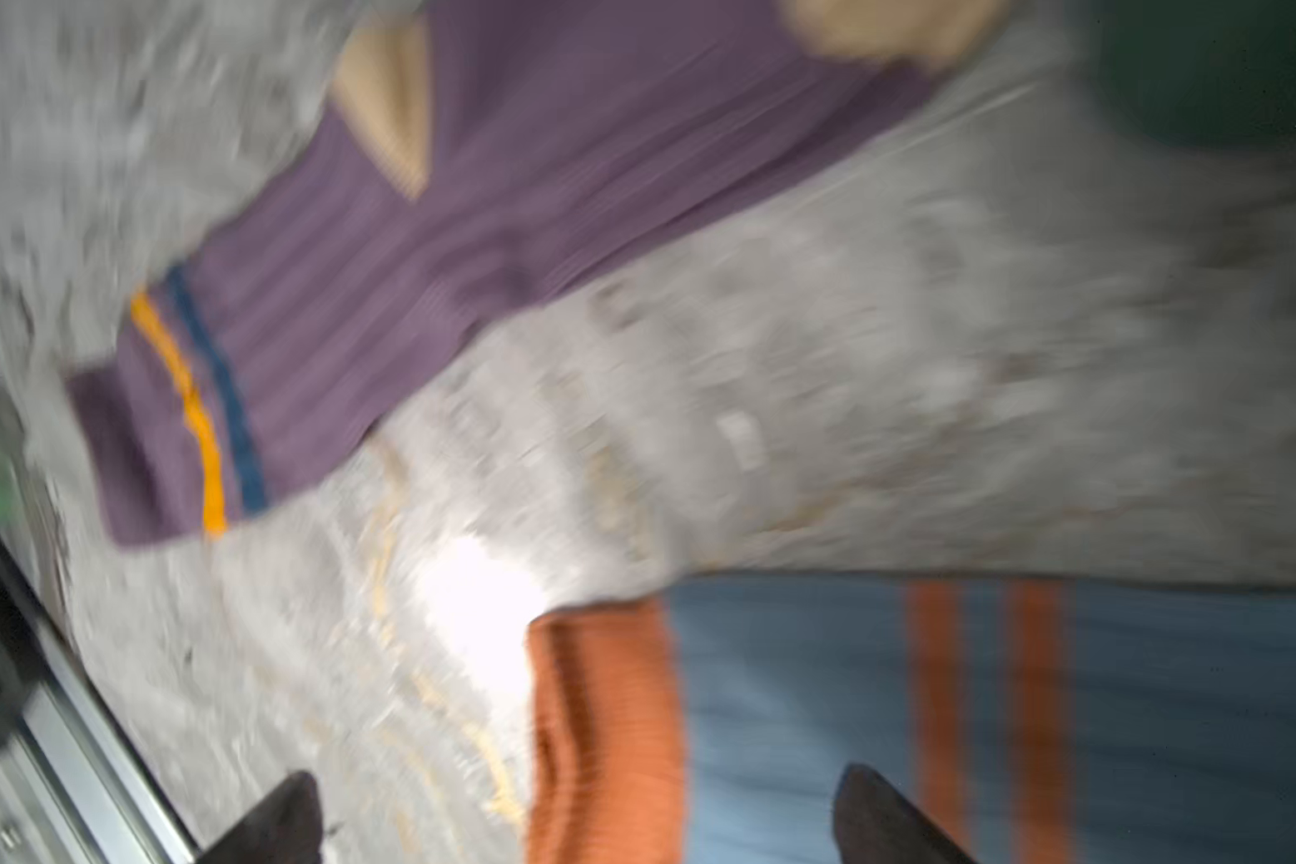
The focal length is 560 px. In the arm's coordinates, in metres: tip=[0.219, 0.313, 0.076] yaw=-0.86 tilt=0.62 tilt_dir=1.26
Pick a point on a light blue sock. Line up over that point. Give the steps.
Light blue sock: pixel (806, 735)
Spot straight below the gripper: (657, 696)
Offset right in the image ≈ 0.038 m
Offset up in the image ≈ -0.006 m
Image right, in the arm's axes = (cos(yaw), sin(yaw)) = (cos(-0.86), sin(-0.86)) = (0.652, -0.758)
Image up, in the arm's axes = (-sin(yaw), cos(yaw)) = (0.758, 0.652)
Move = offset right × image right + offset up × image up = 0.038 × (0.652, -0.758) + (-0.006) × (0.758, 0.652) = (0.020, -0.033) m
New position = tip + move = (0.219, 0.313) + (0.020, -0.033) = (0.239, 0.280) m
Length of the move = √(0.020² + (-0.033)²) = 0.039 m
Lined up to begin with (within 0.02 m)? 0.039 ≥ 0.02, so no
